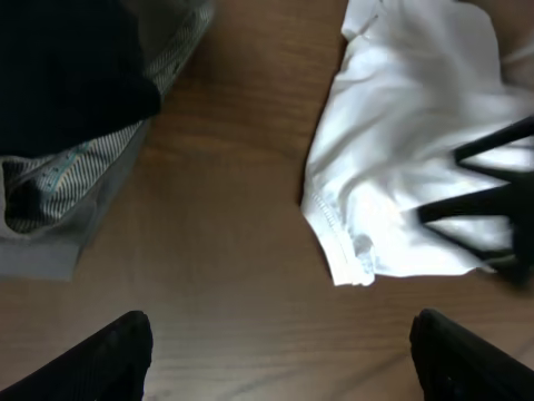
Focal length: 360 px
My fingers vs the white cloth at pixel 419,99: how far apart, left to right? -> 134 millimetres to the right
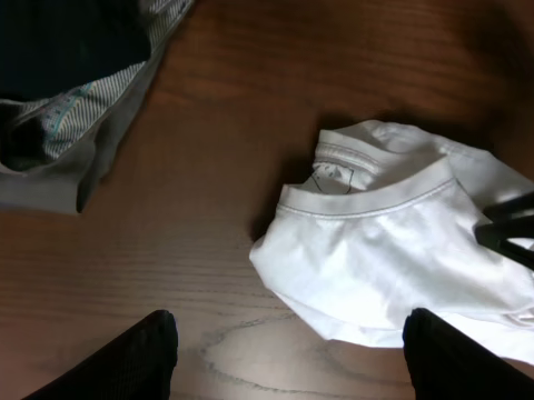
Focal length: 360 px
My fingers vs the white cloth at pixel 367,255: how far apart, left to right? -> 55 millimetres to the right
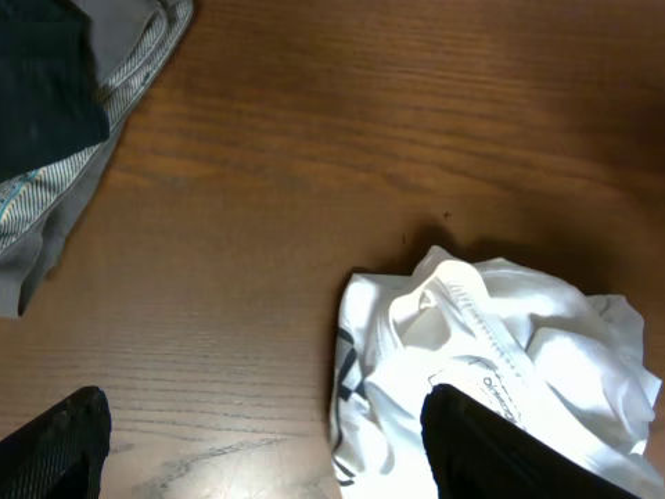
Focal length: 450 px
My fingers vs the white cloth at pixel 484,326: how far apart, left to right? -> 130 millimetres to the right
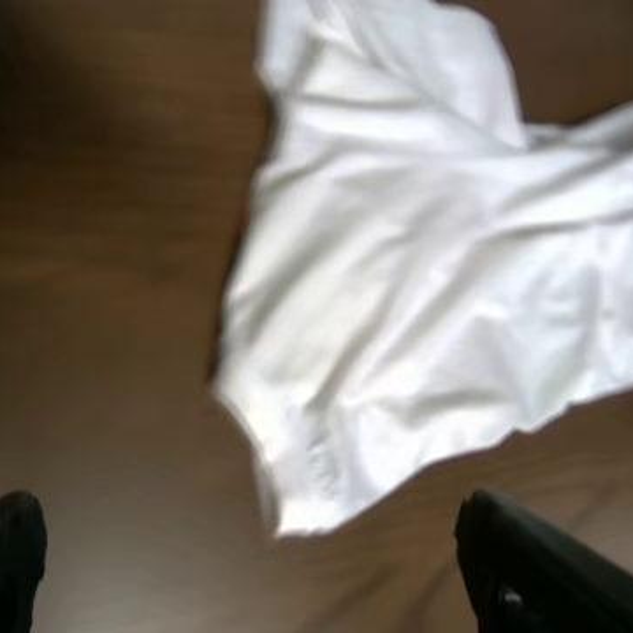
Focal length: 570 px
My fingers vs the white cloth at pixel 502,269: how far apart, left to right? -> 165 millimetres to the right
